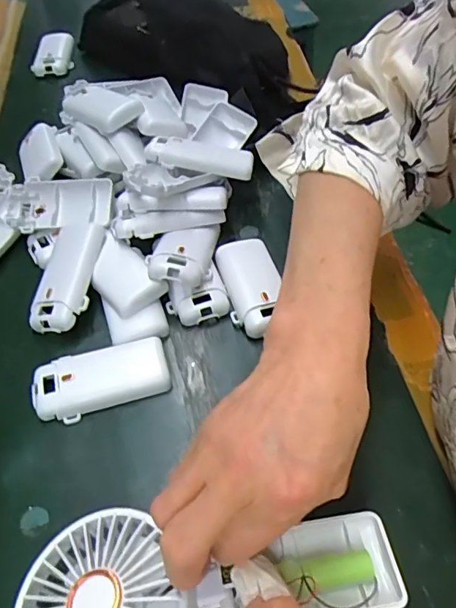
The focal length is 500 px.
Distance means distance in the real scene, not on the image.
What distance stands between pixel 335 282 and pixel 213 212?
0.187m

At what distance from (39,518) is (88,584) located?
8.1cm

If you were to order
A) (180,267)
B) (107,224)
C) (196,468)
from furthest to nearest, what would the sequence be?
(107,224), (180,267), (196,468)

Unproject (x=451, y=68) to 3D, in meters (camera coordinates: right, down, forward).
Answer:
(0.114, -0.120, 0.255)

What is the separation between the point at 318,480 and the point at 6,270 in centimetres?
34.3

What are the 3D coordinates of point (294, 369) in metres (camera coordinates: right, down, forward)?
(0.031, 0.030, 0.231)

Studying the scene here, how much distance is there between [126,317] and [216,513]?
0.663 feet

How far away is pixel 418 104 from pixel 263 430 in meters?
0.202

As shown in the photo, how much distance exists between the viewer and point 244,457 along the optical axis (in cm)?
20.5

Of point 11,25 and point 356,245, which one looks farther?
point 11,25

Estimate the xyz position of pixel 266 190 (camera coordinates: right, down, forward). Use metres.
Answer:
(0.037, -0.107, 0.473)

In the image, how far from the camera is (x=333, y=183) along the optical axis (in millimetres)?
285

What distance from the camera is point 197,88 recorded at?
0.519 metres

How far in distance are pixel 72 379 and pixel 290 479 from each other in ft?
0.643

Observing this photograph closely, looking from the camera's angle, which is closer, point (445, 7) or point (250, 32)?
point (445, 7)

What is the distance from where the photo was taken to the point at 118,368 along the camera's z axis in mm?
350

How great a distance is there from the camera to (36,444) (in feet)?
1.078

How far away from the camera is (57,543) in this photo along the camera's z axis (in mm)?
256

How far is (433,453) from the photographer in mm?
325

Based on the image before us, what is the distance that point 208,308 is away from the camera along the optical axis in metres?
0.380

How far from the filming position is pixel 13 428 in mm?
339

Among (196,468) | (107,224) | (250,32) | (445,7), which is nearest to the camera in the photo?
(196,468)

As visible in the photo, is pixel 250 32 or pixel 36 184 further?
pixel 250 32
